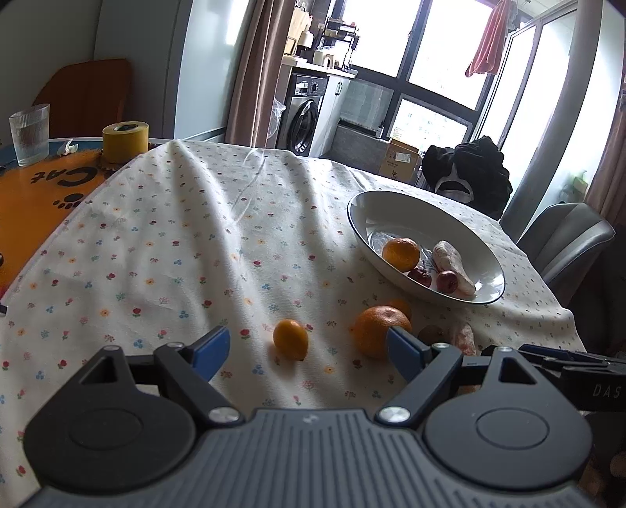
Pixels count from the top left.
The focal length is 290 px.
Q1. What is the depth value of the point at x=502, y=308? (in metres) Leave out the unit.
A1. 0.297

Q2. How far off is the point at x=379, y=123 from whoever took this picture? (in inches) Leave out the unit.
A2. 102.6

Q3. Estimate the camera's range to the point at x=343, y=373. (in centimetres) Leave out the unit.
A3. 19.6

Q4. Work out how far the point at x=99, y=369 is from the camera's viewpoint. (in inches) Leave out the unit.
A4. 2.8

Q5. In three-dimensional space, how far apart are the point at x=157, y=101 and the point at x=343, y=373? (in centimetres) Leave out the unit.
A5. 97.8

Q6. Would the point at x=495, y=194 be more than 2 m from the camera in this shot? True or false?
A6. False.

